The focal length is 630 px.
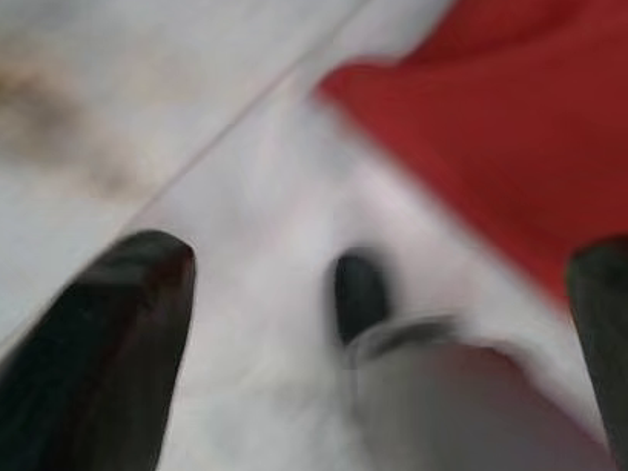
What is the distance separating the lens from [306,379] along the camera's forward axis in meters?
0.65

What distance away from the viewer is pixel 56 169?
645 mm

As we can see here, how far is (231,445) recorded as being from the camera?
0.65 m

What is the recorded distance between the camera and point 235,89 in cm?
63.0

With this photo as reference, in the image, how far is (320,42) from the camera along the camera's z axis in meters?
0.62

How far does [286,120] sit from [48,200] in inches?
10.11

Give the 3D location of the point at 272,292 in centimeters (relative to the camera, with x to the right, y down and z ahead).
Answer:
(-4.2, 5.7, 64.1)

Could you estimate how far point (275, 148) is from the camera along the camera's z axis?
63.1 centimetres

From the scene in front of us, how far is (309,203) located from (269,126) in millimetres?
87

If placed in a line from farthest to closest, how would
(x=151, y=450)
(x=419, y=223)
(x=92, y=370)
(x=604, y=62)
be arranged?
(x=419, y=223), (x=604, y=62), (x=151, y=450), (x=92, y=370)

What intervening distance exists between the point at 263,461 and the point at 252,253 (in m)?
0.22

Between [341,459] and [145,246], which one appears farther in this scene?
[341,459]

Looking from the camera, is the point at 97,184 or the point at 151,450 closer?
the point at 151,450

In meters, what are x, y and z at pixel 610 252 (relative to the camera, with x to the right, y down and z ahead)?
(0.043, 0.002, 0.089)

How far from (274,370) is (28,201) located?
0.30 meters

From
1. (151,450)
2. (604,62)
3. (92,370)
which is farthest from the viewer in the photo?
(604,62)

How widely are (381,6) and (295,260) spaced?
26.9 centimetres

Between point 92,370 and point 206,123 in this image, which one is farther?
point 206,123

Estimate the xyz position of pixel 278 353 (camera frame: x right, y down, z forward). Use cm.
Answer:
(-3.6, 12.0, 64.5)

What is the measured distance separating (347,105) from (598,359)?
0.53 m

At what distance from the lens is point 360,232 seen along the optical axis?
63.1cm

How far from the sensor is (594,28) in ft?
1.28

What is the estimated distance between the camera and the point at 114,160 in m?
0.64
